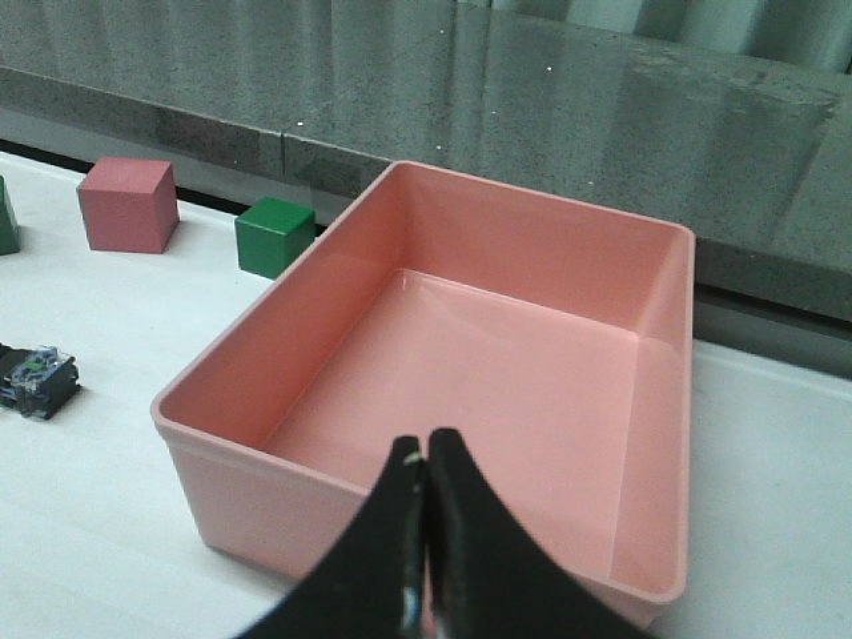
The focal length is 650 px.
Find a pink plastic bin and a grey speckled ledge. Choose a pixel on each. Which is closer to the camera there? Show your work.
Pink plastic bin: pixel (519, 318), depth ≈ 54.3 cm
Grey speckled ledge: pixel (317, 92), depth ≈ 64.9 cm
Compare the depths: 54.3 < 64.9
Answer: pink plastic bin
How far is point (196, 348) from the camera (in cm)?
48.3
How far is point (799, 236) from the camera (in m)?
0.521
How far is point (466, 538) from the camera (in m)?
0.079
